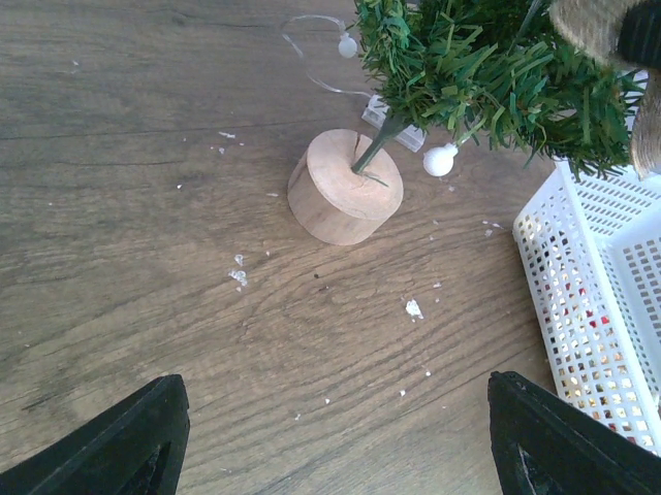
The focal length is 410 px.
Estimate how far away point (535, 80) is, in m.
0.147
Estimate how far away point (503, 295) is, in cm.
43.7
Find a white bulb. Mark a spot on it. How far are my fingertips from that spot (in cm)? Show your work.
Where the fingertips would meet: at (337, 398), depth ≈ 9.5 cm
White bulb: at (439, 159), depth ≈ 21.1 cm
Forward = object depth − fingertip depth = 21.1 − 9.5 = 11.6 cm
Right of the fingertips ≈ 5.4 cm
Down from the fingertips ≈ -8.3 cm
Total distance = √(forward² + right² + down²) = √(11.6² + 5.4² + (-8.3)²) = 15.3 cm
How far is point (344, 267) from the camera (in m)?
0.364
